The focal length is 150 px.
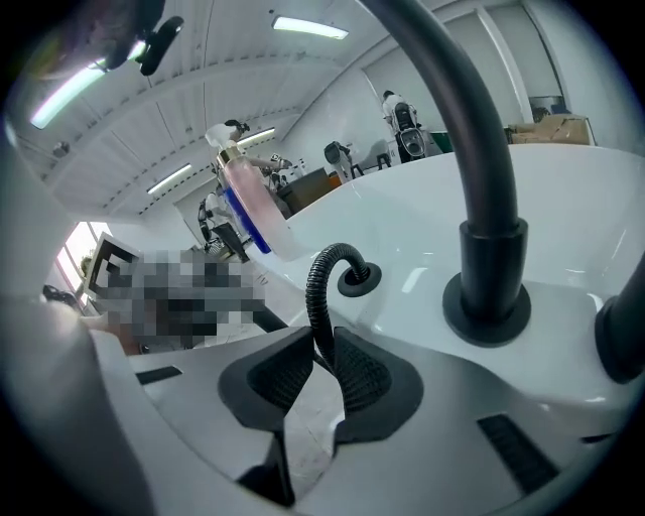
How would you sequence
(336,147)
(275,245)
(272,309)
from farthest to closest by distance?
1. (336,147)
2. (272,309)
3. (275,245)

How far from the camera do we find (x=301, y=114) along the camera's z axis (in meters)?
3.54

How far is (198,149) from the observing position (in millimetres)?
2453

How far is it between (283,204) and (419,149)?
2.29m

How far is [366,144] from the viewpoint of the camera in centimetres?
308.3

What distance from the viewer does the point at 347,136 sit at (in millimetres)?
3260

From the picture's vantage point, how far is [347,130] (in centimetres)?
314.8

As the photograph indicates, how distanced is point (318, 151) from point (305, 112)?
49.74 inches

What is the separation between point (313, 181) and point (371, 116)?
2768 millimetres

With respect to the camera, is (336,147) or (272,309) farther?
(336,147)

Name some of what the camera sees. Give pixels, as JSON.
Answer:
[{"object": "hose", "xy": [323, 313]}]

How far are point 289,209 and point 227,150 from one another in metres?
1.46

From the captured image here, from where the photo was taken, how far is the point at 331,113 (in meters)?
3.08

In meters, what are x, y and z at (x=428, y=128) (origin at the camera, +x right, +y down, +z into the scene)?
(1.979, -2.348, 2.013)

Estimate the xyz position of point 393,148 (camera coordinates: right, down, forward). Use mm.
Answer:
(1331, -1984, 2380)

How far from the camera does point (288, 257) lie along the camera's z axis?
273 millimetres

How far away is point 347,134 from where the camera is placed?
3224 millimetres
